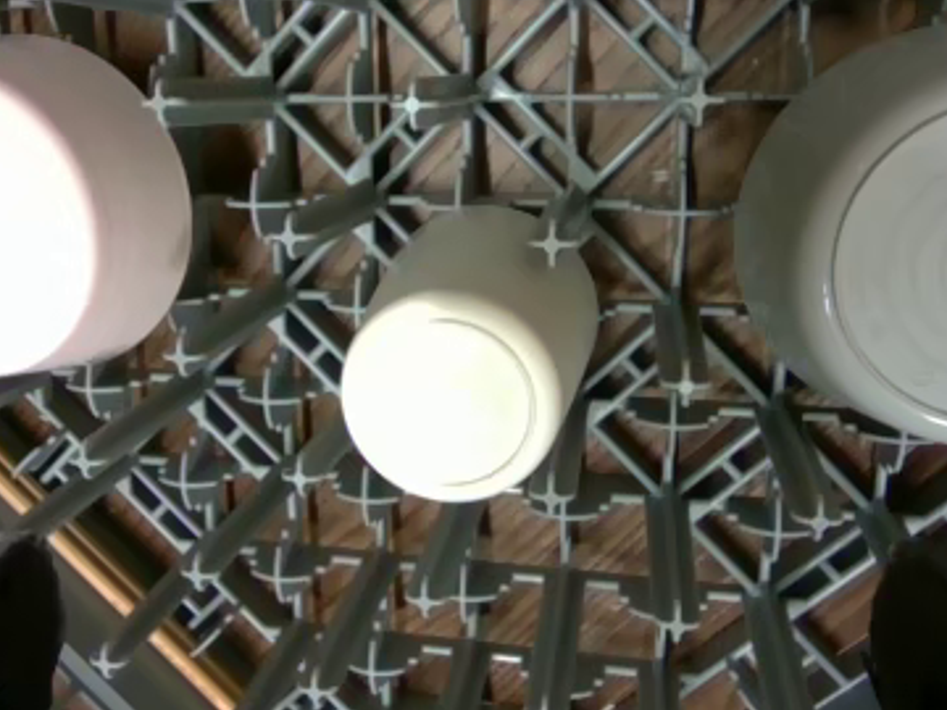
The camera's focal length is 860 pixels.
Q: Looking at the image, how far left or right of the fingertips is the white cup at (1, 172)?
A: Measured sideways from the fingers, the position of the white cup at (1, 172) is 13.9 cm to the left.
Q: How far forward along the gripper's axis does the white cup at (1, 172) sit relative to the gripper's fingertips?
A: Moving straight along its axis, the tool tip reaches the level of the white cup at (1, 172) after 16.9 cm.
